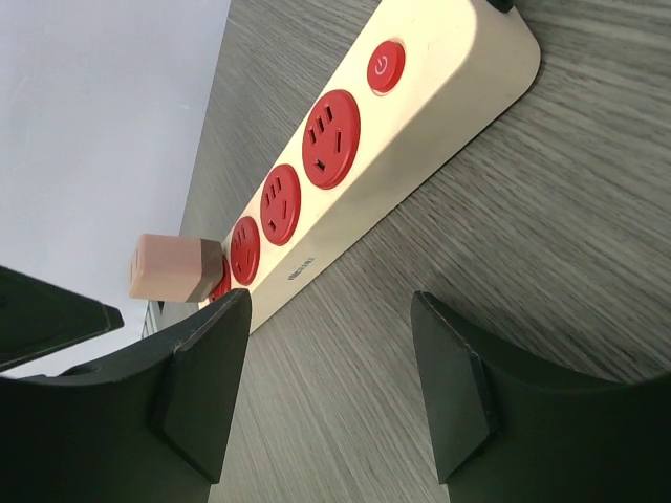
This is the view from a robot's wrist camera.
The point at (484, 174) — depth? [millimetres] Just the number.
130
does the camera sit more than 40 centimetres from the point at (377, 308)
No.
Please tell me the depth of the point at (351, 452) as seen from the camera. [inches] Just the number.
7.2
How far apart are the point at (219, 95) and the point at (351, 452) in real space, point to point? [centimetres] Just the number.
29.8
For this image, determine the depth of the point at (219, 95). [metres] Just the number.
0.350
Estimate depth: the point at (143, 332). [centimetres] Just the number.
58.1
